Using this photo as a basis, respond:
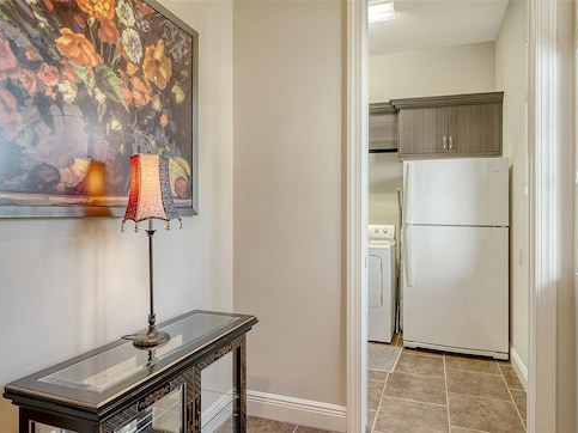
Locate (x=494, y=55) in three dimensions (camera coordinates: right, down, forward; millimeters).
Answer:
(2145, -1676, 3480)

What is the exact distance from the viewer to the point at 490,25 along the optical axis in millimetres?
3195

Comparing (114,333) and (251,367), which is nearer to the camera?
(114,333)

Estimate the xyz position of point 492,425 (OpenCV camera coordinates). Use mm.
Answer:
(1240, 1271, 2037)

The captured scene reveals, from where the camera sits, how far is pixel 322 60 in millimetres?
2027

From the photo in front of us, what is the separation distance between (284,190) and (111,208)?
38.3 inches

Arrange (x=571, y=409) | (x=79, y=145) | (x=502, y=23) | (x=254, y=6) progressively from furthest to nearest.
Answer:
(x=502, y=23)
(x=254, y=6)
(x=571, y=409)
(x=79, y=145)

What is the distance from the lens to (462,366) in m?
2.86

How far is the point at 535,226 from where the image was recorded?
162cm

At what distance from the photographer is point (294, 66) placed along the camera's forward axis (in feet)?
6.87

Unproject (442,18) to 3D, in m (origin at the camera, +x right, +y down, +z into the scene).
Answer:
(1.41, -1.81, 3.10)

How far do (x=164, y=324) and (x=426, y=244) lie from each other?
7.98ft

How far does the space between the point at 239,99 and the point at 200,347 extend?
4.98ft

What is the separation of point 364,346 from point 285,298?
0.54 meters

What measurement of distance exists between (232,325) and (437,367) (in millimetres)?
2151

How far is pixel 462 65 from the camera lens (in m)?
3.63

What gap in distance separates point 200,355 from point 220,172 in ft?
3.74

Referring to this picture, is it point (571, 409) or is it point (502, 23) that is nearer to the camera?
point (571, 409)

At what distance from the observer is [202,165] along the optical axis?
2.00 meters

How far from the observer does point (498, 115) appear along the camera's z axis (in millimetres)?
3148

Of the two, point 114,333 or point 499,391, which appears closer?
point 114,333

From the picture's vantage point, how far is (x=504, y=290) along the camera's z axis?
289 cm

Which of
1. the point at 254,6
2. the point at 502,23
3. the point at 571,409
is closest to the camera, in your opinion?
the point at 571,409
